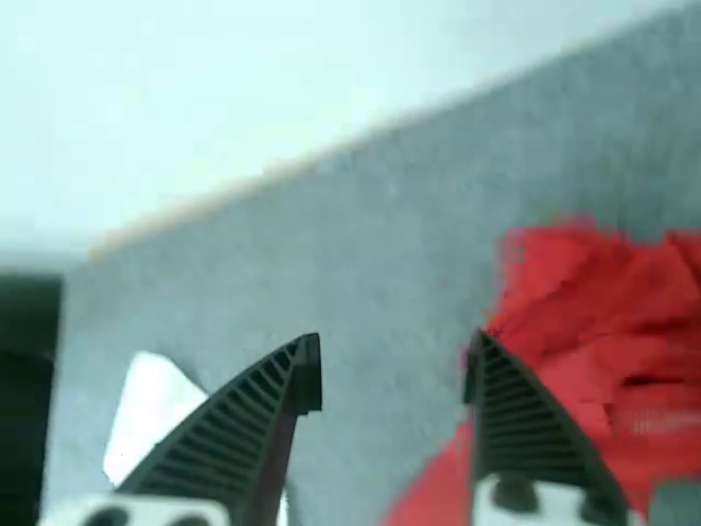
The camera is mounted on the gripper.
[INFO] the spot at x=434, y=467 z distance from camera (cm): 30.5
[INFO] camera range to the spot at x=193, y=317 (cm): 42.9
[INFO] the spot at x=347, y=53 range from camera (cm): 34.5
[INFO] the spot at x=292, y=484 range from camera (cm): 34.0
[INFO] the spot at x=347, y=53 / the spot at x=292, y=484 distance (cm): 30.0
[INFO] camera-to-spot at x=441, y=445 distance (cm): 30.8
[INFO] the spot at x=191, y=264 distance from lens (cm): 45.1
